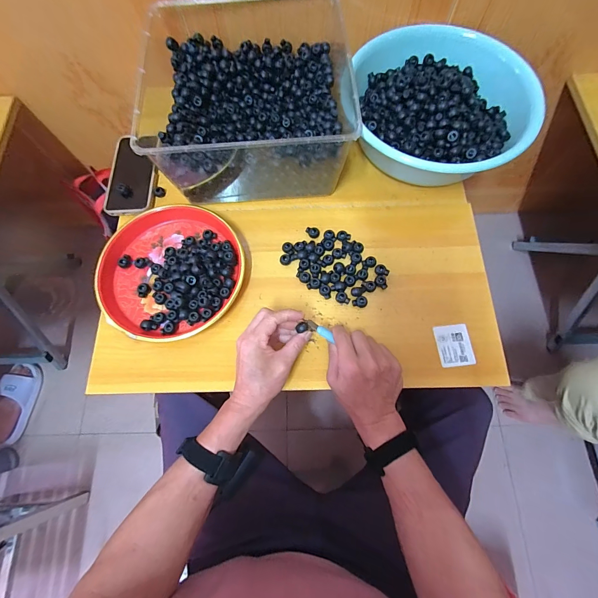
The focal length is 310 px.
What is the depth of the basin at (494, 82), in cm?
50.5
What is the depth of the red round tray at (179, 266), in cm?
48.8
